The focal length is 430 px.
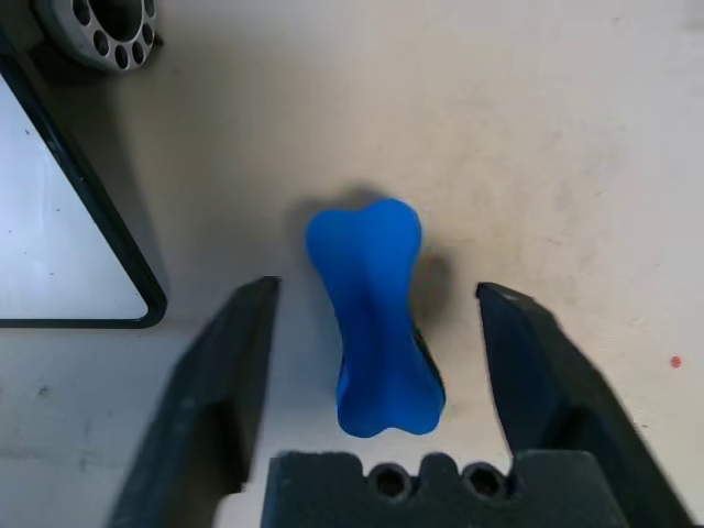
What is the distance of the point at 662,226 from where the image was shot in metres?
0.132

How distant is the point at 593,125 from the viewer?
132 mm

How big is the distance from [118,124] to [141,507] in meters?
0.136

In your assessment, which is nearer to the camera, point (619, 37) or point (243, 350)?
point (243, 350)

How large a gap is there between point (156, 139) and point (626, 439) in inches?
6.10

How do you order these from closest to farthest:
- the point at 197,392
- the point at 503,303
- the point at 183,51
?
the point at 197,392 < the point at 503,303 < the point at 183,51

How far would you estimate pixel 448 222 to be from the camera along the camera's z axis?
140mm

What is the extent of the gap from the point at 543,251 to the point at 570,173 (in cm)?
2.6

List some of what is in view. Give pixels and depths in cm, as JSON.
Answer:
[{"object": "blue eraser", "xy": [376, 320], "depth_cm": 11.8}, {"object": "desk", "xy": [572, 165], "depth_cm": 13.4}]

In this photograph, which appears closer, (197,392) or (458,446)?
(197,392)

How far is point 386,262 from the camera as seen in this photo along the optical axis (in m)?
0.117

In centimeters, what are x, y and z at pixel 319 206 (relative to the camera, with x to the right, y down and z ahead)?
(-0.9, -1.9, 14.2)

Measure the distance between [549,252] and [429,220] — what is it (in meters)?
0.039

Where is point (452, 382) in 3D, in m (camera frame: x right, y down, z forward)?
(0.036, 0.040, 0.145)

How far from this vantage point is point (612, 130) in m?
0.132

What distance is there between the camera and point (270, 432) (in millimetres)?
155

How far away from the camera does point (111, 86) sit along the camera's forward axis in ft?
0.492

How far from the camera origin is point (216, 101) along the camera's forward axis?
0.145m
